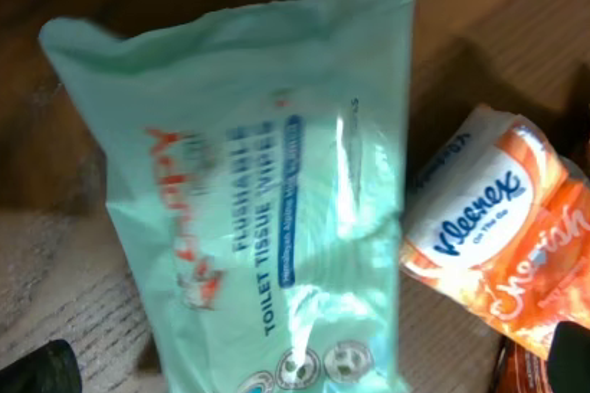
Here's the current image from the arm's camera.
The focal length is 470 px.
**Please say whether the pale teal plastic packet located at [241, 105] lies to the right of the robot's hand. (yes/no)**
No

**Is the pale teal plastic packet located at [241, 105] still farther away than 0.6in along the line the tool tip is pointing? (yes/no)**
Yes

